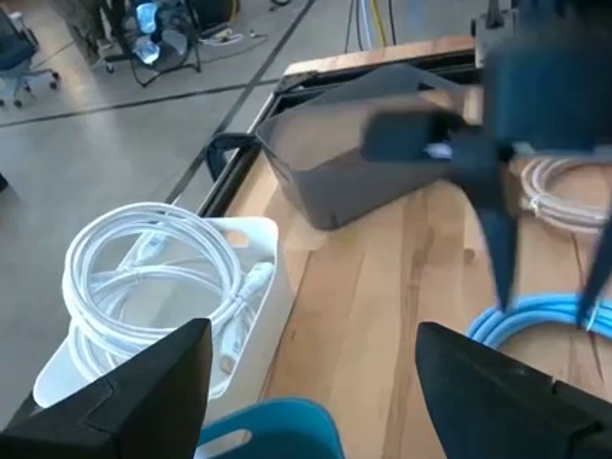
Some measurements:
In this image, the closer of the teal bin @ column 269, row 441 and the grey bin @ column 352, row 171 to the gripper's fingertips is the teal bin.
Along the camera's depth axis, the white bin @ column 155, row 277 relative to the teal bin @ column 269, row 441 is farther.
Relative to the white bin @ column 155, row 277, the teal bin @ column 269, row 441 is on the right in the image.
